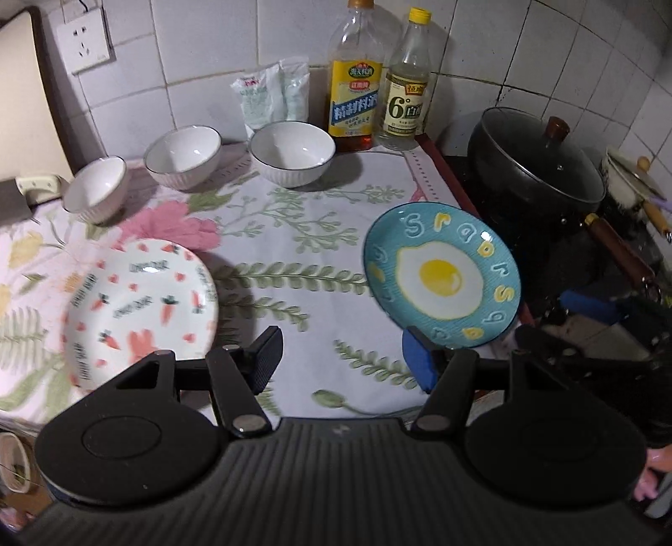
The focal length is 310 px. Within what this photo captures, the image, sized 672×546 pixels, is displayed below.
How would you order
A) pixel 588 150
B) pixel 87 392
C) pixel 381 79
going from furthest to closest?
1. pixel 588 150
2. pixel 381 79
3. pixel 87 392

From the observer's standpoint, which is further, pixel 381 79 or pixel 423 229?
pixel 381 79

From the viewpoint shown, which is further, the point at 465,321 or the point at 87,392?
the point at 465,321

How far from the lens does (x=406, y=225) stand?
15.49 inches

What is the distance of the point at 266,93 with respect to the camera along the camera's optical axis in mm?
410

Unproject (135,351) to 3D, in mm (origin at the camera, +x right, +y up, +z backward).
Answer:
(-210, -96, -265)

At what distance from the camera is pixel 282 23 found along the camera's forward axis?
349mm

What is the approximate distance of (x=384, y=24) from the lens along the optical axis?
0.373 metres

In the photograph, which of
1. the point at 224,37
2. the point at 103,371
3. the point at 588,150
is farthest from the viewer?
the point at 588,150

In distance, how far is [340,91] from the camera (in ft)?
1.328

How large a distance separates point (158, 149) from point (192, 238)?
0.556 feet

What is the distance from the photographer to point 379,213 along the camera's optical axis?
1.382 feet

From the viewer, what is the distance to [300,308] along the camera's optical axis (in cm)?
33.1

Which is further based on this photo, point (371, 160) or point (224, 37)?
point (371, 160)

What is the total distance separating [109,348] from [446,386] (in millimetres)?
337

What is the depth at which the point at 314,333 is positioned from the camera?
0.316 metres

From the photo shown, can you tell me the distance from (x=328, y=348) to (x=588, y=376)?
239 mm

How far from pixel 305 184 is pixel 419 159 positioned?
0.699 ft

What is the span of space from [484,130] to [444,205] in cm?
14.8

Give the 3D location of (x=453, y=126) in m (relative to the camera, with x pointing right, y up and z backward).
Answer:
(0.230, 0.266, -0.558)

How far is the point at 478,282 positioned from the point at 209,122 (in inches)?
18.72

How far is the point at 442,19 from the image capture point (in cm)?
36.9

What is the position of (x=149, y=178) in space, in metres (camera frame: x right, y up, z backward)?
(-0.308, 0.131, -0.432)
